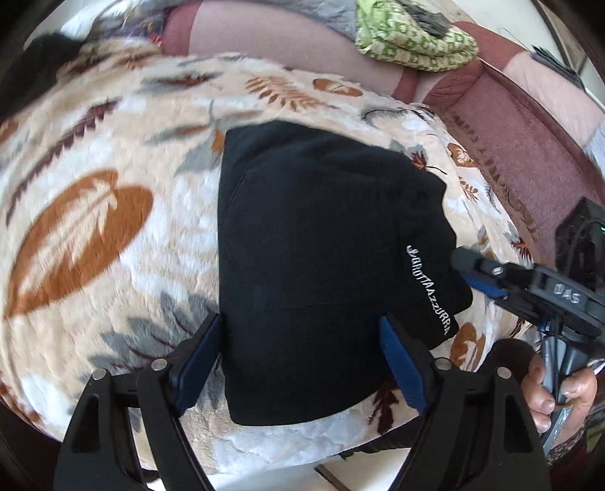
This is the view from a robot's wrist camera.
I'm trying to figure out how much farther back the spot at pixel x=471, y=109 is than the spot at pixel x=449, y=149. Any idea? I need it in cm. Answer: 8.2
I'm trying to figure out how much farther back the spot at pixel x=124, y=156 is than the spot at pixel x=235, y=198. Any idea? I need it in cm. Answer: 3.4
How far is the spot at pixel x=325, y=448 from me, looking through this camera? I need it in cm. Answer: 11.0
How far back from the lens is the spot at pixel x=363, y=335? I need it in cm. Answer: 10.3
